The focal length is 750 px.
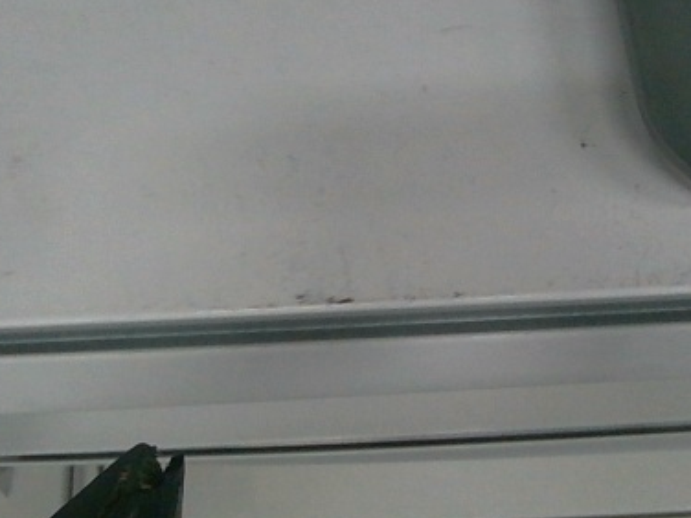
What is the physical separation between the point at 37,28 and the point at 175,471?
0.17 m

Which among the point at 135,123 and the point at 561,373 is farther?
the point at 135,123

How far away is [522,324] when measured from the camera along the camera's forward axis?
0.19 meters

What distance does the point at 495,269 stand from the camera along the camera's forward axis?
188 mm

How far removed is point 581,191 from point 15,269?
0.496 ft

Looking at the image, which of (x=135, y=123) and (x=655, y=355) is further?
(x=135, y=123)

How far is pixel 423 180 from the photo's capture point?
0.654 ft

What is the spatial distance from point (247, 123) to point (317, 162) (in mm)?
24

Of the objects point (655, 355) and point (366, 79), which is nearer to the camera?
point (655, 355)

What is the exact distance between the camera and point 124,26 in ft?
0.75

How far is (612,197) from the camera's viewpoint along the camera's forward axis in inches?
7.53

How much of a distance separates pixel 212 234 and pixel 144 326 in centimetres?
3.0

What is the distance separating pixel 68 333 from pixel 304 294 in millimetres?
62

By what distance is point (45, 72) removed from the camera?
0.23 meters

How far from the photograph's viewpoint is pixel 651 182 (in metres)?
0.19

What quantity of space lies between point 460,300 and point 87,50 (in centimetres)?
13.3

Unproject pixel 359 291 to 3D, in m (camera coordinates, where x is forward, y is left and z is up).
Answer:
(0.190, -0.004, -0.008)

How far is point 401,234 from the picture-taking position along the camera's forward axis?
19.4 cm

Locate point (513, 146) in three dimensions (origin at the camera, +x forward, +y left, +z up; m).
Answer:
(0.200, -0.046, 0.031)

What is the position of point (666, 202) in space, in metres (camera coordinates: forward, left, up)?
(0.189, -0.084, 0.015)

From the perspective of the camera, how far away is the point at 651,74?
0.20 m
